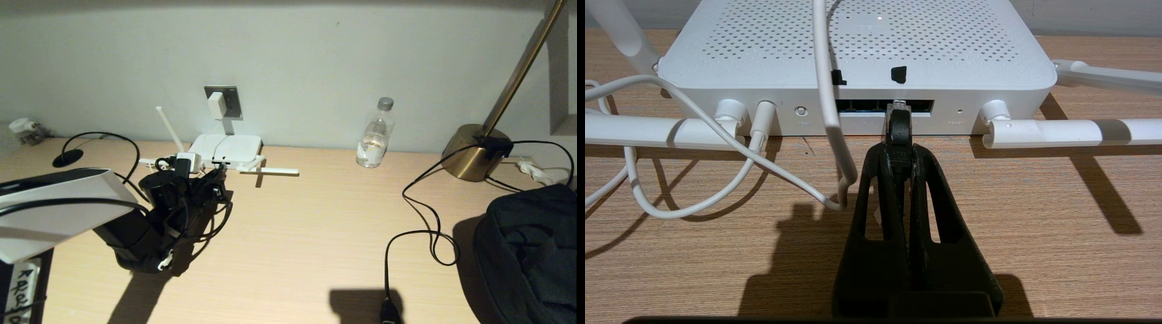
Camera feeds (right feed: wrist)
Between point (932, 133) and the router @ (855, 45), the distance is 6.4 centimeters.
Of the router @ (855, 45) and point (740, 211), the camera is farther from the router @ (855, 45).
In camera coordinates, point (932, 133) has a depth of 16.7 centimeters.
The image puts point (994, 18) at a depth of 17.8 centimeters.
